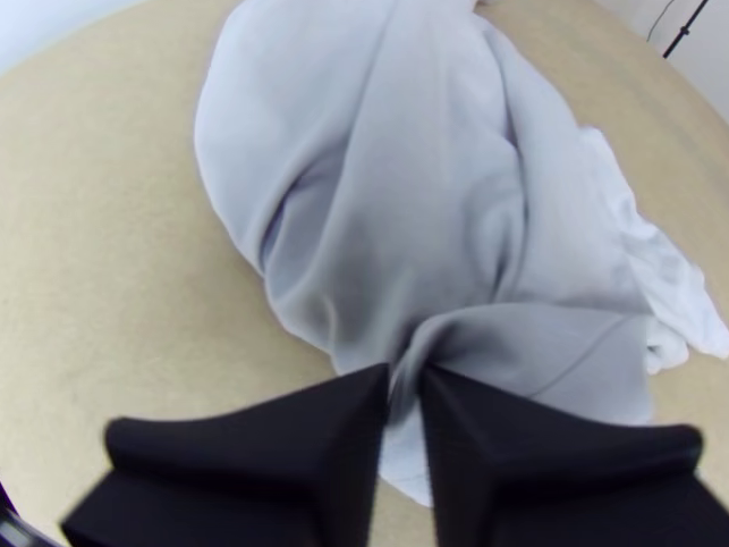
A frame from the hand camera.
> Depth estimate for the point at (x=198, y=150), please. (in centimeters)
17.0 cm.
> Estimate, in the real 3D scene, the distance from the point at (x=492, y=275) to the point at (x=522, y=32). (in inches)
12.8 in.
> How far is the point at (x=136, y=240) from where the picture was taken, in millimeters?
159 mm.
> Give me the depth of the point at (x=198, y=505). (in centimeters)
3.8 cm.
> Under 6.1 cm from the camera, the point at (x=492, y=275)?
No.
